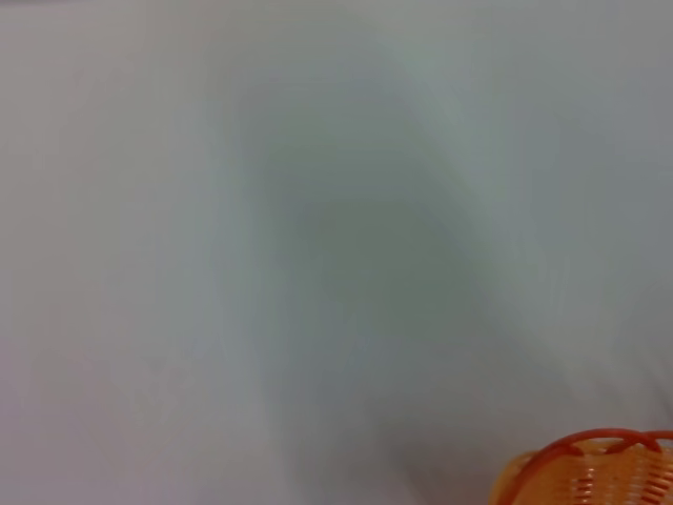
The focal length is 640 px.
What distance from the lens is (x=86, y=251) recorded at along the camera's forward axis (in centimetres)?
24.5

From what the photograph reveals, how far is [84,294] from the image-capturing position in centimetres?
23.8

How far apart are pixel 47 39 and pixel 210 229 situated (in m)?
0.11

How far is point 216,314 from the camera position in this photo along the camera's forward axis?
25.1cm

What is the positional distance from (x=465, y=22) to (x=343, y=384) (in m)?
0.24

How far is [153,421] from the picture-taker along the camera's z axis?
22.6 cm

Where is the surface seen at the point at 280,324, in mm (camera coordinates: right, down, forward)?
(-20, 28, 257)

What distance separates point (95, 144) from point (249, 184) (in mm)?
65

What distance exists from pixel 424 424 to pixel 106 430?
0.395 ft

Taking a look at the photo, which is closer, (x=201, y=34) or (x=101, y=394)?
(x=101, y=394)

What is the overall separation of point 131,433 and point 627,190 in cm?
28.7

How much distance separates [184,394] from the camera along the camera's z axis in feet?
0.77

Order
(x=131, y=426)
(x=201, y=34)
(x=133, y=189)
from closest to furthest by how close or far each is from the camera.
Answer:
(x=131, y=426), (x=133, y=189), (x=201, y=34)

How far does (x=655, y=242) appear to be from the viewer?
348 millimetres

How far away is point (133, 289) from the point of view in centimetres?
24.4

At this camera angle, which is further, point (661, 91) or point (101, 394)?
point (661, 91)

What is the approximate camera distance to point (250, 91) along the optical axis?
0.30 meters

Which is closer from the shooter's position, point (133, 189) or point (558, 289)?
point (133, 189)

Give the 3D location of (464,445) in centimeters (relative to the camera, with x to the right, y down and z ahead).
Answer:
(5.4, 7.7, 26.0)

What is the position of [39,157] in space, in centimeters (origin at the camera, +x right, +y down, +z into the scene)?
(-11.5, -3.9, 25.6)

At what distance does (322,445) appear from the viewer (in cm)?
24.2

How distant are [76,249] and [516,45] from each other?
0.28 m

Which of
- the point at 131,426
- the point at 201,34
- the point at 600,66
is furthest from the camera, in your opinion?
the point at 600,66
